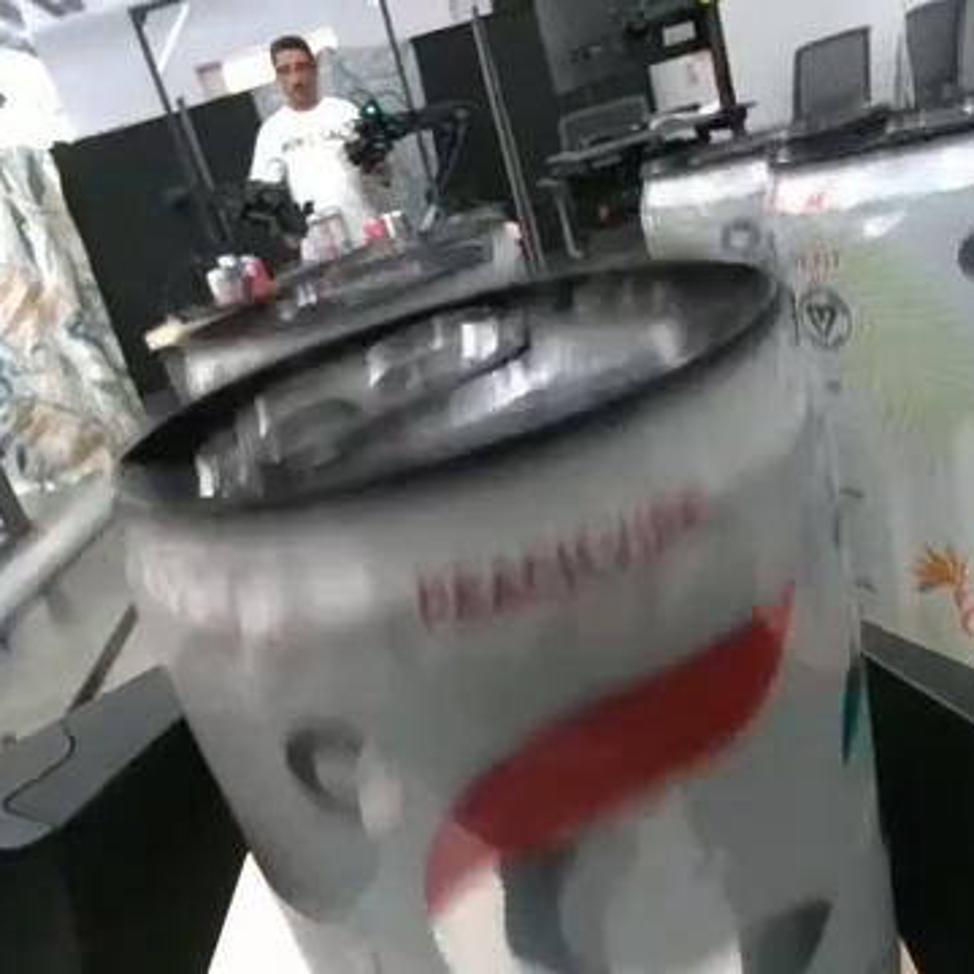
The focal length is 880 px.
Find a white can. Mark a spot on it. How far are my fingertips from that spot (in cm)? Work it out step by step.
Where the fingertips would meet: pixel (538, 649), depth ≈ 11.0 cm
White can: pixel (504, 626), depth ≈ 5.6 cm
Ahead = object depth - fingertip depth = 5.6 - 11.0 = -5.4 cm
Right of the fingertips ≈ -0.7 cm
Down from the fingertips ≈ -1.1 cm
Total distance = √(ahead² + right² + down²) = √((-5.4)² + (-0.7)² + (-1.1)²) = 5.6 cm
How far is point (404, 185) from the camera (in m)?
3.411
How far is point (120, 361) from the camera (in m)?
4.359
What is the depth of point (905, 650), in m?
0.091
